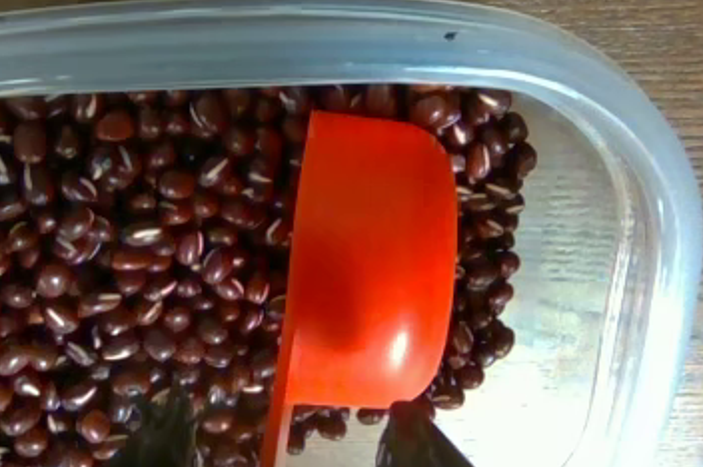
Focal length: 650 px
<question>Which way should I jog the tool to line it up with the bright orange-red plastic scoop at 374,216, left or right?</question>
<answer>right</answer>
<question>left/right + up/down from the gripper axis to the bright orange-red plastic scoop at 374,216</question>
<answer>0.5 inches right and 0.8 inches up</answer>
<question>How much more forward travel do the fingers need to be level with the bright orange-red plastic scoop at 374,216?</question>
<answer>approx. 1.2 inches</answer>
